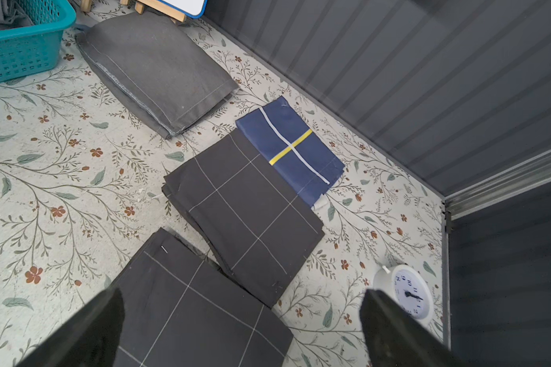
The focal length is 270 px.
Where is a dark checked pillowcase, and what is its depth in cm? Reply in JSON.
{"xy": [261, 228], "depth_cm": 42.5}
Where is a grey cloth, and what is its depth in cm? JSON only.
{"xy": [160, 75], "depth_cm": 48.7}
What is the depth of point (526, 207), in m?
0.543
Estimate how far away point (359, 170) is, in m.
0.610
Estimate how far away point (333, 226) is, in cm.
50.4
